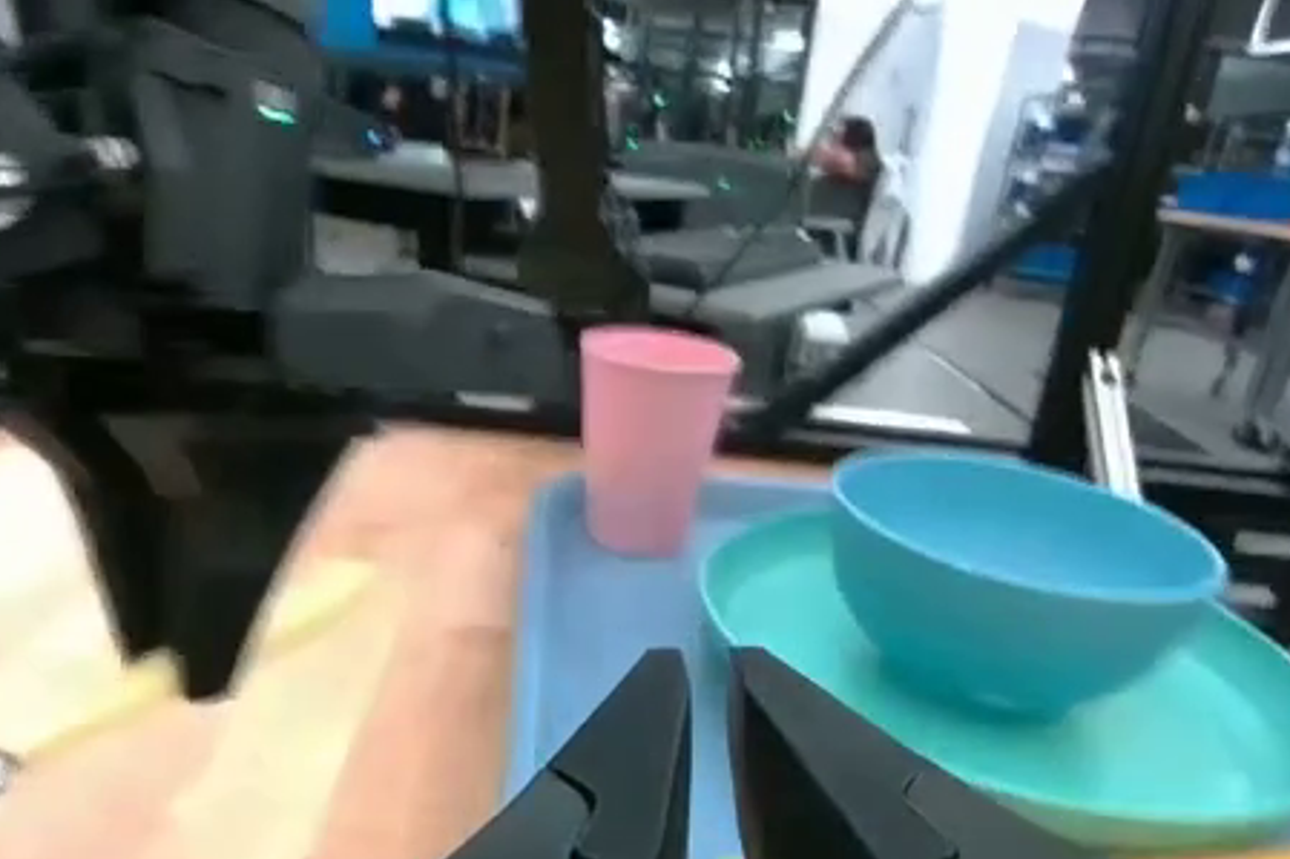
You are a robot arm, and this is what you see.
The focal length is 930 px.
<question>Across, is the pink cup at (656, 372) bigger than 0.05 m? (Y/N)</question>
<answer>Y</answer>
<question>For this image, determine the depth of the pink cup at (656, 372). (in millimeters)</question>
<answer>455</answer>
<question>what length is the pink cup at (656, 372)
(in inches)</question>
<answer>4.9</answer>
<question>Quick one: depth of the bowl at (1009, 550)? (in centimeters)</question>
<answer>44.7</answer>
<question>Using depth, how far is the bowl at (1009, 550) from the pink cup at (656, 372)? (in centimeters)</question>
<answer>19.1</answer>
